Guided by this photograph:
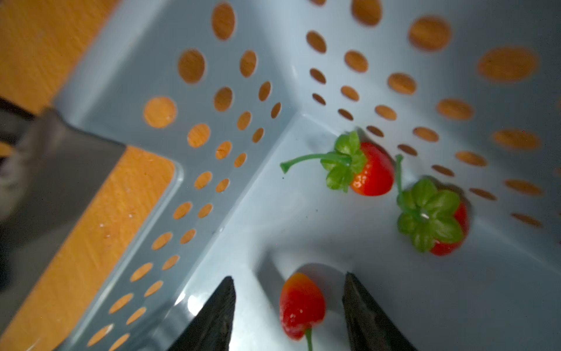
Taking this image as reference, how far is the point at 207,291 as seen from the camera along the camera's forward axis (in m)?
0.112

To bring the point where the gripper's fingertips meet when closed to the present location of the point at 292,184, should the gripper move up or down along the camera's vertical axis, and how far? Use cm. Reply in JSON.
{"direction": "up", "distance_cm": 4.6}

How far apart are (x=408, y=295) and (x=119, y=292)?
4.84 inches

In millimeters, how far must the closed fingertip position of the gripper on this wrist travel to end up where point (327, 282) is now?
23

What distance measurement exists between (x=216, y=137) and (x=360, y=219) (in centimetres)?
7.7

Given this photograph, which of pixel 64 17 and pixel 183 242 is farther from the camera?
pixel 64 17

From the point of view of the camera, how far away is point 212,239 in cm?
11.5

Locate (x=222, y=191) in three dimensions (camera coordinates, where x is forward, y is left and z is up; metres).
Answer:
(0.098, 0.029, -0.008)

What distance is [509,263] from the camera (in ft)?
0.276

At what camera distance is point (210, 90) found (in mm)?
63

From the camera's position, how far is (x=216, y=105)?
6.8 cm

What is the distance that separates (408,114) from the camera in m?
0.066

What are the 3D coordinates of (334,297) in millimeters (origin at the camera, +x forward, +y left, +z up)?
(79, -22, -46)

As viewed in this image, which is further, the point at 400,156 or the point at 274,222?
the point at 274,222

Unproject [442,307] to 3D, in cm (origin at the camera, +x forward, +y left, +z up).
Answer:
(8.7, -7.1, -5.5)

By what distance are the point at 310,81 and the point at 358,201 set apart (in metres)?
0.059

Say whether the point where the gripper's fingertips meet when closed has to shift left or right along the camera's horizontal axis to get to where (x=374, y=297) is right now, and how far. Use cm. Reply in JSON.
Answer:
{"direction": "right", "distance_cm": 4.4}

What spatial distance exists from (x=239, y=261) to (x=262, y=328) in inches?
1.31

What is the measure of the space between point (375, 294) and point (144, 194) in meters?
0.150

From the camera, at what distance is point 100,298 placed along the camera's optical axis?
0.235 ft

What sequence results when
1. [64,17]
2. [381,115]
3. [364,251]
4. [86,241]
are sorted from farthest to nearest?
[64,17], [86,241], [364,251], [381,115]

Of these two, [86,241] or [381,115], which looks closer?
[381,115]

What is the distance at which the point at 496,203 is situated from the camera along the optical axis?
0.073 metres

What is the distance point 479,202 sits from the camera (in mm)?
78

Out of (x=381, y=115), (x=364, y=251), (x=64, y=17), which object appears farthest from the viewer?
(x=64, y=17)

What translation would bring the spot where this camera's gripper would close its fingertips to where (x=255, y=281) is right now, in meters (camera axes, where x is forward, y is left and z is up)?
(0.011, 0.014, -0.003)
